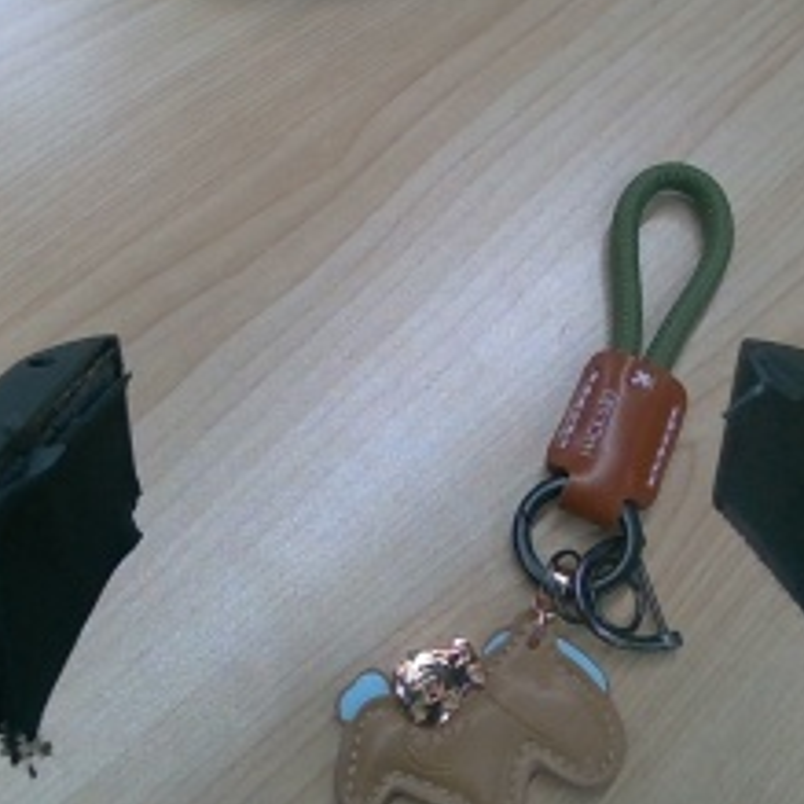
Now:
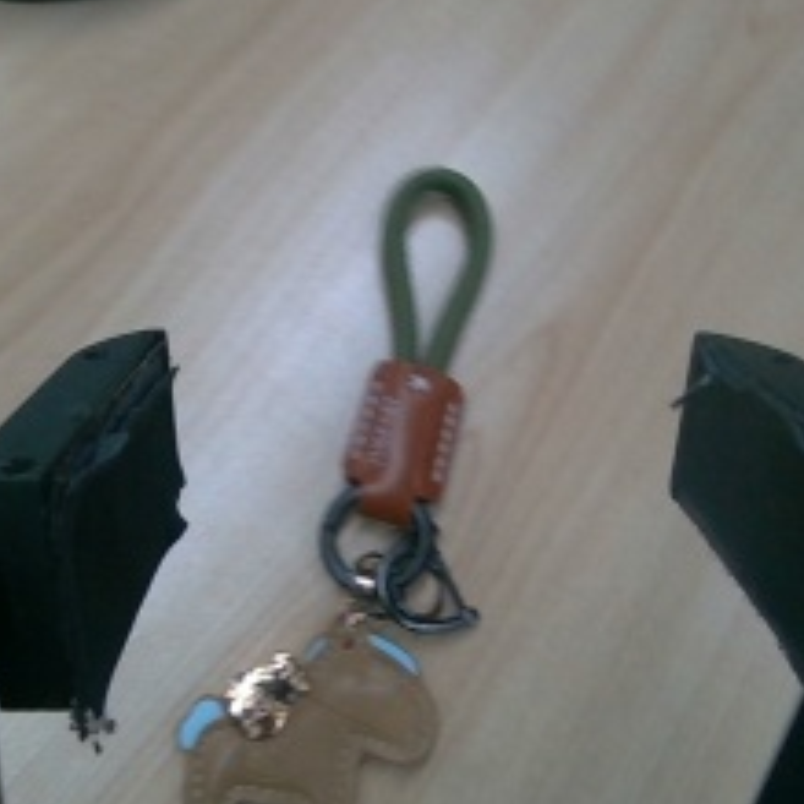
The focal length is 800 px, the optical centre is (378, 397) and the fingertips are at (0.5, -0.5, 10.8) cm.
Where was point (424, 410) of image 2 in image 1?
[644, 407]
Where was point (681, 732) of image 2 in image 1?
out of view
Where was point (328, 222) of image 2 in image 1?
[555, 206]
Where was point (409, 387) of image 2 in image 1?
[630, 382]
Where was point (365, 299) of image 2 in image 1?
[586, 288]
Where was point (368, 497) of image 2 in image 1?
[573, 489]
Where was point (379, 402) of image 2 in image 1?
[595, 393]
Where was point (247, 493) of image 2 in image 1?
[439, 468]
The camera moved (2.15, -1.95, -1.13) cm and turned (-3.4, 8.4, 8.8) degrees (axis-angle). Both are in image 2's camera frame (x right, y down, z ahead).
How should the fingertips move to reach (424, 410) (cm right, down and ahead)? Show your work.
Match in image 1: (644, 407)
Lens distortion: small
Corrected for the turn = (644, 407) rotated by (3.4, -8.4, -8.8) degrees = (515, 329)
Shift in x = 515 - 424 = 91 px
Pixels from centre = 515 - 378 = 137 px
Depth = (focal length * move right - pixels from centre * move ahead) / shift = (800 * 2.15 - 137 * (-1.13)) / 91 = (1720 - (-154.81)) / 91 = 1874.81 / 91 = 20.6 cm
Right of the camera = (x - centre x) * depth / focal length = (424 - 378) * 20.6 / 800 = 1.2 cm
Down from the camera = (y - centre y) * depth / focal length = (410 - 397) * 20.6 / 800 = 0.3 cm
From the fingertips = (right, down, depth) - fingertips = (1.2, 0.3, 20.6) - (0.5, -0.5, 10.8) = (0.7, 0.8, 9.8) cm
Between the fingers? no
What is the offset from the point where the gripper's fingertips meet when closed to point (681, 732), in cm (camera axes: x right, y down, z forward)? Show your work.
Match in image 1: out of view, so can't triangulate
Depth: about 18.8 cm
Right of the camera = (x - centre x) * depth / focal length = (681 - 378) * 18.8 / 800 = 7.1 cm
Down from the camera = (y - centre y) * depth / focal length = (732 - 397) * 18.8 / 800 = 7.9 cm
From the fingertips = (right, down, depth) - fingertips = (7.1, 7.9, 18.8) - (0.5, -0.5, 10.8) = (6.6, 8.4, 8.0) cm
Between the fingers? no
